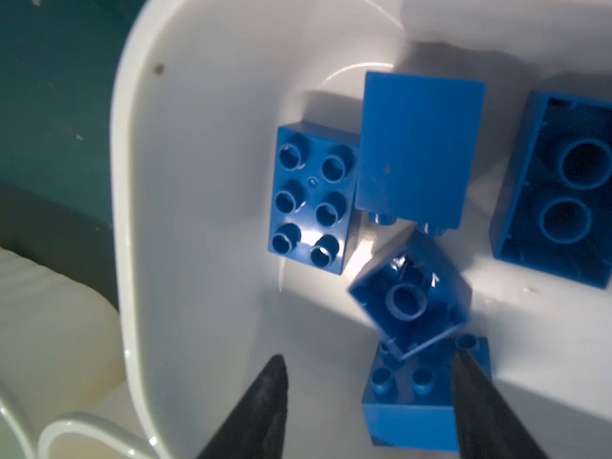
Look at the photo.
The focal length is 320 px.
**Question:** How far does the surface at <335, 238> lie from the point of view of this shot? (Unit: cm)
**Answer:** 11.7 centimeters

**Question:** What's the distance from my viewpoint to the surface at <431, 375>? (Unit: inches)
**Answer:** 4.4 inches

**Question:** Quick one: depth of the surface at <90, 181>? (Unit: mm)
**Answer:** 200 millimeters

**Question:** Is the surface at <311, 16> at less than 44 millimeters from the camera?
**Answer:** No

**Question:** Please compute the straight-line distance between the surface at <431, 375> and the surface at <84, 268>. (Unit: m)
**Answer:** 0.221 meters

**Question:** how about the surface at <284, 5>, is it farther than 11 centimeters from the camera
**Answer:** No

